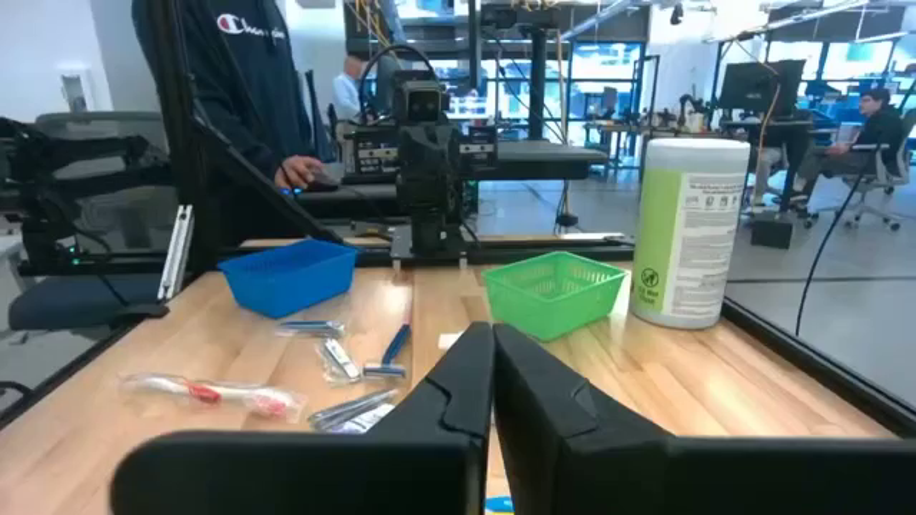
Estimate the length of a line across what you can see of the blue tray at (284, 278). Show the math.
Real size ≈ 15.7 cm
Opposite edges: (233, 294), (354, 263)
Size in pixels = √((354 − 233)² + (294 − 263)²) = 125 px
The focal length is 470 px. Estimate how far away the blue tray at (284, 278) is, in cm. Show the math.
Distance from the camera = focal length × real size / size in pixels = 470 × 15.7 / 125 = 59.0 cm
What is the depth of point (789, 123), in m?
3.737
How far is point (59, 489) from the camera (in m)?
0.315
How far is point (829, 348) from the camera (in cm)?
220.1
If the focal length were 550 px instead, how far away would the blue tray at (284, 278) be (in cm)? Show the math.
Distance from the camera = focal length × real size / size in pixels = 550 × 15.7 / 125 = 69.1 cm
